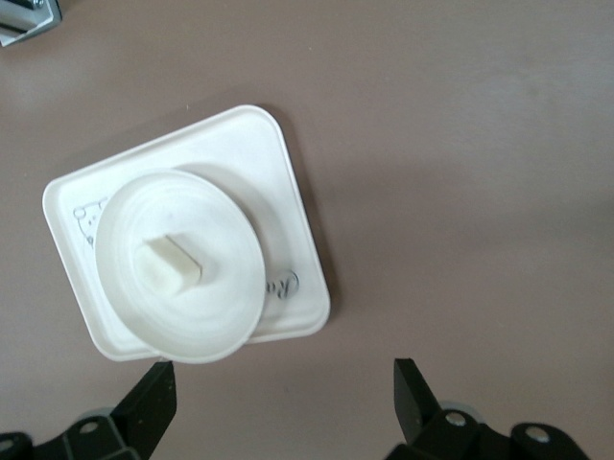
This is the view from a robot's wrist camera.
Question: Of the plate and the tray, which lies nearer to the camera?
Answer: the tray

Question: Please tell me the depth of the bun as seen from the camera. [cm]
Answer: Depth: 35.6 cm.

Question: Would the bun make it through a 9 cm-wide passage?
Answer: yes

